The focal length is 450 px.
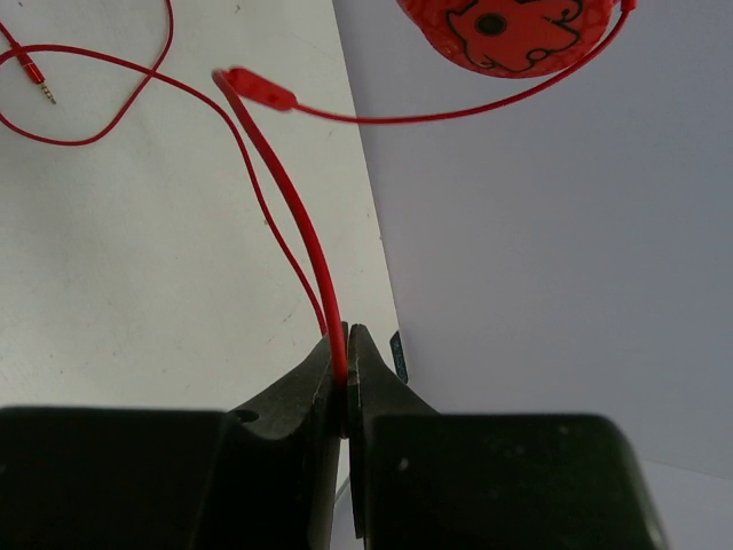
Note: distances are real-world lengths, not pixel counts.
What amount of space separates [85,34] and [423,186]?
1.350 ft

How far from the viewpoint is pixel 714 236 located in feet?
1.554

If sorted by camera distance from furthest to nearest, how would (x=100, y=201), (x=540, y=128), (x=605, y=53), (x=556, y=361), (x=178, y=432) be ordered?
(x=556, y=361)
(x=540, y=128)
(x=605, y=53)
(x=100, y=201)
(x=178, y=432)

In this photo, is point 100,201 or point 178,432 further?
point 100,201

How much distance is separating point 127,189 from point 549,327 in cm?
53.5

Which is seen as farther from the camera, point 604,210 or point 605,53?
point 604,210

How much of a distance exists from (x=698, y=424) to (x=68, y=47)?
0.776 m

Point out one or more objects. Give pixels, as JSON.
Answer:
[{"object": "cord", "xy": [300, 219]}]

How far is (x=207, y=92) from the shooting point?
406 millimetres

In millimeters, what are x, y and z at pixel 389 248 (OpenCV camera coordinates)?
(35, -52, 691)

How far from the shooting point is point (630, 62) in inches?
17.32

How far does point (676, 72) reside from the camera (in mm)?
426

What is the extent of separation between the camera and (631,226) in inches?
20.05

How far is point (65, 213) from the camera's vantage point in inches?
12.29

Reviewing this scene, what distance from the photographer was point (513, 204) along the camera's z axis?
56.6cm

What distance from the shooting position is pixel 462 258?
63.9 centimetres

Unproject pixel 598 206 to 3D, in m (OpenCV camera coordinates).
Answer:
(0.269, -0.087, 0.517)

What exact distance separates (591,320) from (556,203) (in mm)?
167
